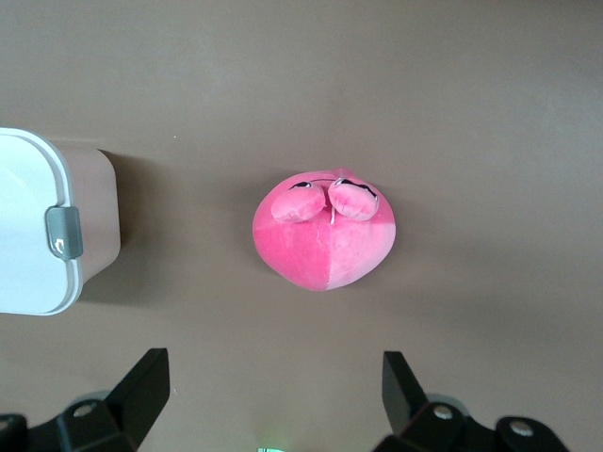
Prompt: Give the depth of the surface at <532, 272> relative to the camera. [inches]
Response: 21.1 in

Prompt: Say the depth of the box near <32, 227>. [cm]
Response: 43.2 cm

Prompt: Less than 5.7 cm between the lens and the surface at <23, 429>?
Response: No

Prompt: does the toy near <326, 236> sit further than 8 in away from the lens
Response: Yes

